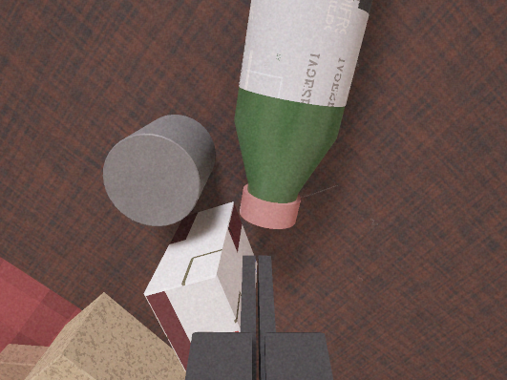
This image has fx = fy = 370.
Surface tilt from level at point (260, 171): 36 deg
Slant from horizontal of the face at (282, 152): 21 deg
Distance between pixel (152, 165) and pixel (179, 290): 5.4 centimeters
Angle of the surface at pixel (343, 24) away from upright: 60 deg
